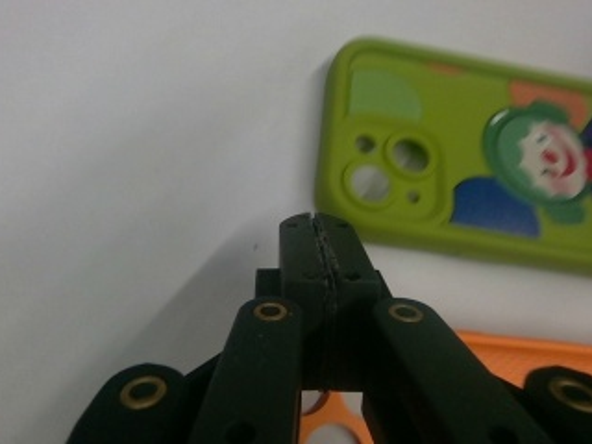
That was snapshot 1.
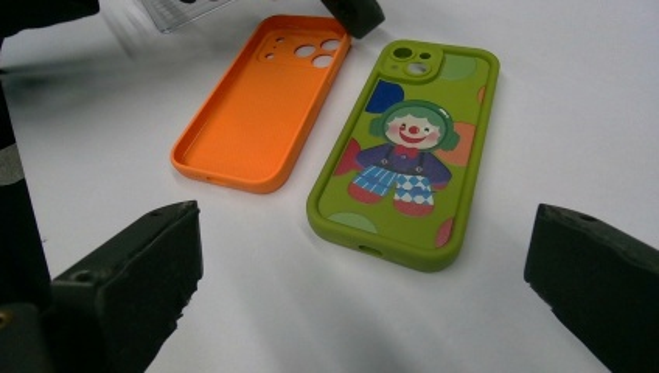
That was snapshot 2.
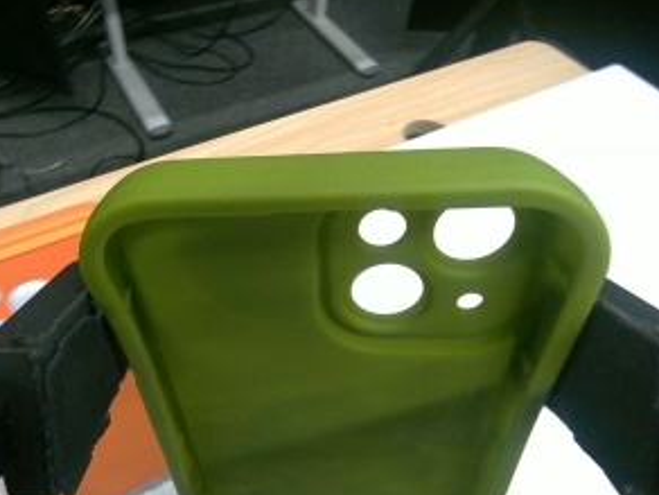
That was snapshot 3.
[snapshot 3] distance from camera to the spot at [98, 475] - 23.6 cm.
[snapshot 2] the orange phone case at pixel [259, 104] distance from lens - 23.0 cm.
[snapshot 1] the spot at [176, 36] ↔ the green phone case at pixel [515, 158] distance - 12.8 cm.
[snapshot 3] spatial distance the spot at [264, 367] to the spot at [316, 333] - 1.3 cm.
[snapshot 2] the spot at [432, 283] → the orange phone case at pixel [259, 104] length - 15.8 cm.
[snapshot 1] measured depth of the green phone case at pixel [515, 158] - 13.8 cm.
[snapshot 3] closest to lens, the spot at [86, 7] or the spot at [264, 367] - The spot at [264, 367].
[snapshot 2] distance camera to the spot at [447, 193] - 16.2 cm.
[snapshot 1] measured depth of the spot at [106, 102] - 13.4 cm.
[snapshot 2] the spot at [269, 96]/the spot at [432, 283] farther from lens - The spot at [269, 96].
